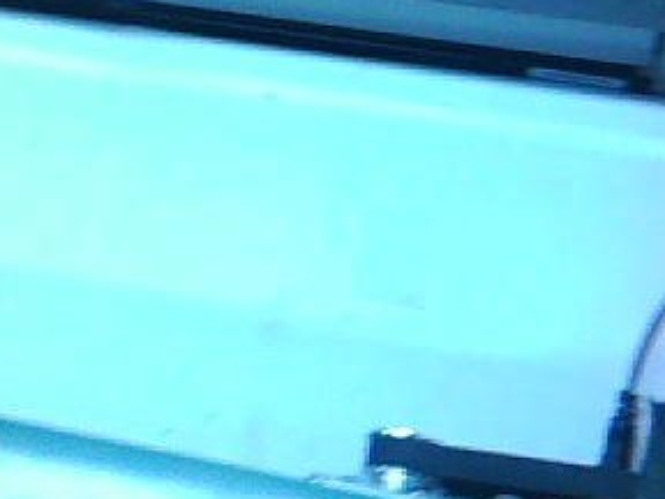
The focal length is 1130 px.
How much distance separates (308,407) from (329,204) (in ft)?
0.271

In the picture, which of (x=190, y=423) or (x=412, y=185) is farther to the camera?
(x=412, y=185)

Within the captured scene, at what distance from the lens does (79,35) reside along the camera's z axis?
490mm

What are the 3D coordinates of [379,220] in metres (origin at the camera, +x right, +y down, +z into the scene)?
(0.018, -0.011, 0.442)

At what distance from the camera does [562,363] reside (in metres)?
0.412

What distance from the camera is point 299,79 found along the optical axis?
47.4cm

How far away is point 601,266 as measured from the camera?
16.85 inches

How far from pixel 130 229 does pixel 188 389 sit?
0.071 m

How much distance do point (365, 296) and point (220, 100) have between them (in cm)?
10.9

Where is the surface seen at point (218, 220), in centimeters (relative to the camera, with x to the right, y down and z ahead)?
(-4.5, -1.1, 44.6)

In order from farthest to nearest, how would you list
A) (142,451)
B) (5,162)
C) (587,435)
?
(5,162), (587,435), (142,451)

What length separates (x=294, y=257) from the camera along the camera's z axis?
1.435 feet

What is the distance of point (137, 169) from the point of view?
1.504 feet

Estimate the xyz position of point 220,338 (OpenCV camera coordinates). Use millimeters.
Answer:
(-42, 33, 424)

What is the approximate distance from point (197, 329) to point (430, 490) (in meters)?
0.121

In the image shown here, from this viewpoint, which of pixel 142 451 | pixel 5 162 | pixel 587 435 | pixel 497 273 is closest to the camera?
pixel 142 451

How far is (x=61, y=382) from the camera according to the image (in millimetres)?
421

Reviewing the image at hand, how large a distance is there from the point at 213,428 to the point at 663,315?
0.163 meters

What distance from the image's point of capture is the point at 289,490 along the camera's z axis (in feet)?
1.073

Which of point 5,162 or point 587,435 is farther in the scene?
point 5,162

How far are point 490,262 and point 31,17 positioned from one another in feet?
0.755

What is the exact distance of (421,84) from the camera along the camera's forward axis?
0.469 meters

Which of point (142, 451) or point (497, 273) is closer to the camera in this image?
point (142, 451)
